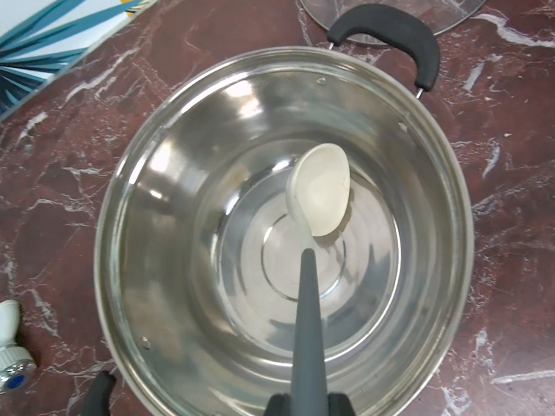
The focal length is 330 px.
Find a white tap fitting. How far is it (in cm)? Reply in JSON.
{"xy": [1, 363], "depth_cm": 33.8}
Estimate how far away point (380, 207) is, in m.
0.325
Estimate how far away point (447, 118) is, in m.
0.335
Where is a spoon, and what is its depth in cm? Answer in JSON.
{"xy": [319, 180], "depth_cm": 29.5}
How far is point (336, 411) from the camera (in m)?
0.084
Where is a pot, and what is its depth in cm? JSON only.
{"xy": [197, 248], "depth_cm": 31.0}
